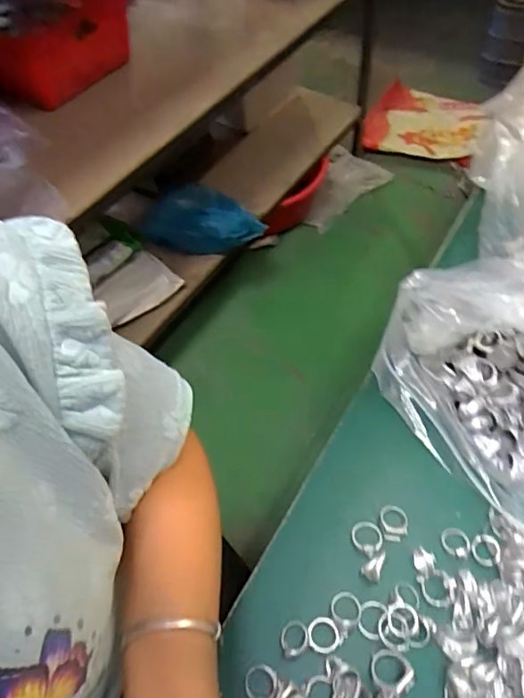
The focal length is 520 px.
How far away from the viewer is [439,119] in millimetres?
1763

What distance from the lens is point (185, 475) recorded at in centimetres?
36.0

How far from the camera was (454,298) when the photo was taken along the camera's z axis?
0.388m

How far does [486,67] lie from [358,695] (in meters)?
2.164

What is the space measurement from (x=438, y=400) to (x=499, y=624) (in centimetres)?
17.7

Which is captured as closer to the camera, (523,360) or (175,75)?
(523,360)

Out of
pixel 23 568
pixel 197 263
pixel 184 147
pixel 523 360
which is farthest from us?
pixel 184 147

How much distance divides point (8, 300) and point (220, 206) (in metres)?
1.098

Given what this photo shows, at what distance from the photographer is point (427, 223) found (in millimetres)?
1547

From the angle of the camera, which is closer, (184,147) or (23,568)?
(23,568)

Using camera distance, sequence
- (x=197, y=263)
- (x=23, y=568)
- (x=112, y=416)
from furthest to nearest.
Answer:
(x=197, y=263), (x=112, y=416), (x=23, y=568)

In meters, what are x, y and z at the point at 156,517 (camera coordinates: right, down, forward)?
(-0.070, 0.112, 0.342)

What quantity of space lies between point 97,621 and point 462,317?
0.315m

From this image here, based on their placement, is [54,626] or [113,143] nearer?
[54,626]

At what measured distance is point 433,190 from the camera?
5.454ft

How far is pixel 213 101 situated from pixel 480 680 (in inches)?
39.01

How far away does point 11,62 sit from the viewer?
0.991 m

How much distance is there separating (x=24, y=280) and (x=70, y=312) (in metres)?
0.024

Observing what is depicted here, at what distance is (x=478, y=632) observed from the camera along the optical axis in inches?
14.32

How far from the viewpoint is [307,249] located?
5.155 ft

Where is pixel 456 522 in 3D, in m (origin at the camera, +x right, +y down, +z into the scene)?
(0.159, 0.142, 0.423)

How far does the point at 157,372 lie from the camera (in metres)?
0.353

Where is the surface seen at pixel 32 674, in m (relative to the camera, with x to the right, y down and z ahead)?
(-0.100, 0.142, 0.226)
